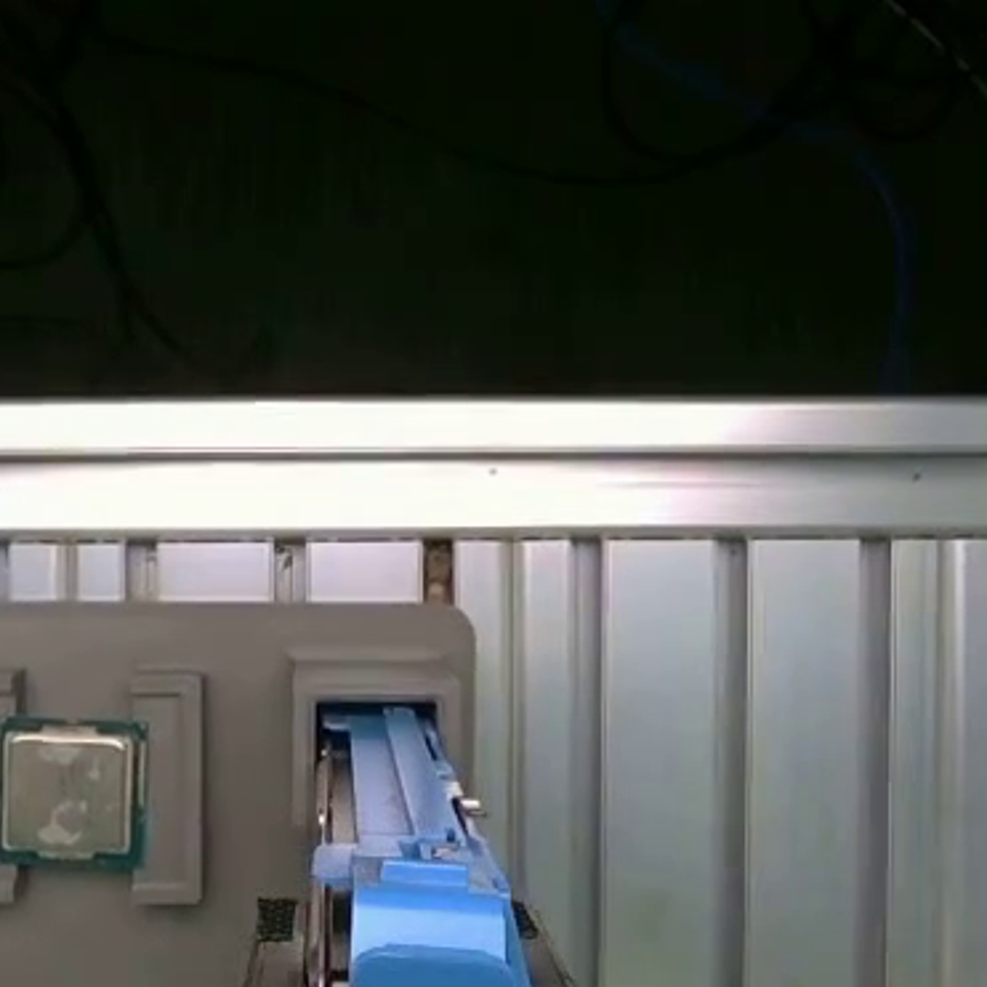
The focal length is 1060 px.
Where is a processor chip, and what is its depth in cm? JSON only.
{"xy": [70, 804], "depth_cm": 26.3}
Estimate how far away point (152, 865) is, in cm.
26.7
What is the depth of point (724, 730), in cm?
28.8
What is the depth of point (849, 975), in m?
0.290
